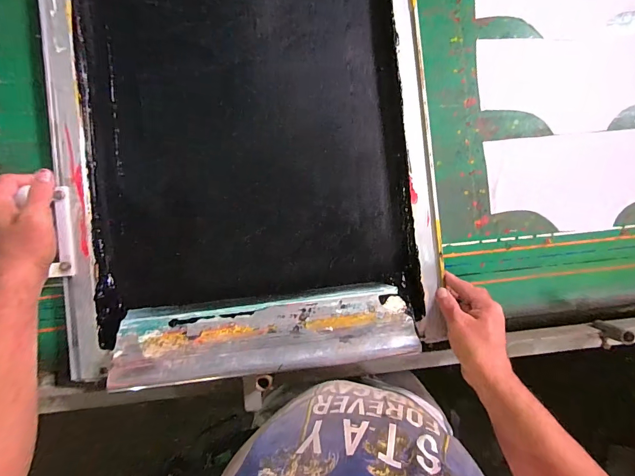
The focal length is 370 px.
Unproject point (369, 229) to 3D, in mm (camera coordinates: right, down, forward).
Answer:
(83, -13, 570)

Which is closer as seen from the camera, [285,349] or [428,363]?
[285,349]

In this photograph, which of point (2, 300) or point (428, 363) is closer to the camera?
point (2, 300)

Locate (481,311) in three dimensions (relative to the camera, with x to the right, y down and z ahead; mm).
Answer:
(207, 93, 456)

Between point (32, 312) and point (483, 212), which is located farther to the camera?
point (483, 212)

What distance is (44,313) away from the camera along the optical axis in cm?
54.7

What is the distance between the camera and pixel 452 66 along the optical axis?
57.2cm

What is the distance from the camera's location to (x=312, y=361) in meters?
0.490

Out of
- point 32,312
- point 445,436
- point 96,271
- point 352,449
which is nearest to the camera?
point 352,449

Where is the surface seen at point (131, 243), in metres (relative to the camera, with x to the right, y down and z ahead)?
(-0.278, 0.008, 0.570)

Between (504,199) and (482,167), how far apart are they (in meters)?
0.061

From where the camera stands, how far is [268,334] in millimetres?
507

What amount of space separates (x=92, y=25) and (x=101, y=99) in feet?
0.357

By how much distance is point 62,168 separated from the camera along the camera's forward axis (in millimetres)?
539

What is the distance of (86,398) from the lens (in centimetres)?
54.1

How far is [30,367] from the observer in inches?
16.85

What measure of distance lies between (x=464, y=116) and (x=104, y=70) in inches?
21.61

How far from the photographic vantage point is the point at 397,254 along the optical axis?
1.813 feet

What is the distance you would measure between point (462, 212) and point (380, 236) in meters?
0.135

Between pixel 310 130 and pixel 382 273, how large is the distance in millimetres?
250

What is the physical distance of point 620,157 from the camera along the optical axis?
0.574 metres

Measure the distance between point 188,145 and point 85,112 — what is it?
0.480 ft

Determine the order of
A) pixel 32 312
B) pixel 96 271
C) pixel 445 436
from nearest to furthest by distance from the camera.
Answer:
pixel 445 436
pixel 32 312
pixel 96 271
